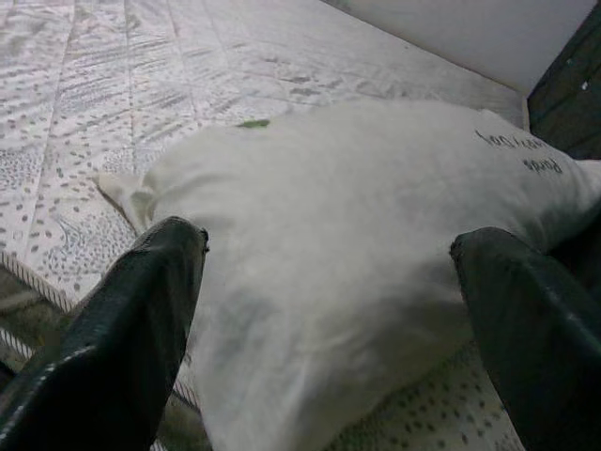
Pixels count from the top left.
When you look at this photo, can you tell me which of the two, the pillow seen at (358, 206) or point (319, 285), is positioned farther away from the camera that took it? The pillow seen at (358, 206), by depth.
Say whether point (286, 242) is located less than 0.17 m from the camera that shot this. No
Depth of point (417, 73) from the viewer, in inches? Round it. Somewhere near 42 in.
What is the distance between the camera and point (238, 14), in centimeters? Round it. Maybe 100 cm.
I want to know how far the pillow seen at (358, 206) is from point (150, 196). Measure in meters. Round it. It's about 0.23 m.
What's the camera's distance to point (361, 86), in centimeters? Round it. Point (361, 86) sits about 89 cm away.
